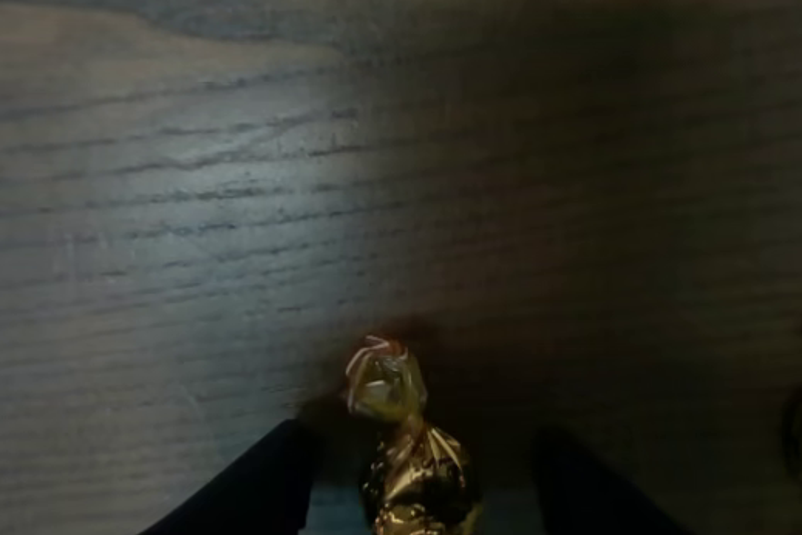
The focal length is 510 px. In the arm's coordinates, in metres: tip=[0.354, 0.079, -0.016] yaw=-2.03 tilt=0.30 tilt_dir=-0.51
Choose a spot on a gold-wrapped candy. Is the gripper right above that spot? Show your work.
Gold-wrapped candy: pixel (408, 447)
Going straight down, the gripper lands at: (431, 423)
Offset right in the picture ≈ -0.004 m
Offset up in the picture ≈ 0.003 m
Picture right, in the arm's axes = (cos(yaw), sin(yaw)) = (cos(-2.03), sin(-2.03)) = (-0.443, -0.896)
Picture up, in the arm's axes = (-sin(yaw), cos(yaw)) = (0.896, -0.443)
Move = offset right × picture right + offset up × picture up = -0.004 × (-0.443, -0.896) + 0.003 × (0.896, -0.443) = (0.004, 0.002) m
Goal = tip + move = (0.354, 0.079) + (0.004, 0.002) = (0.358, 0.081) m
Length of the move = √(0.004² + 0.002²) = 0.004 m
Lined up (within 0.02 m)? 0.004 < 0.02, so yes
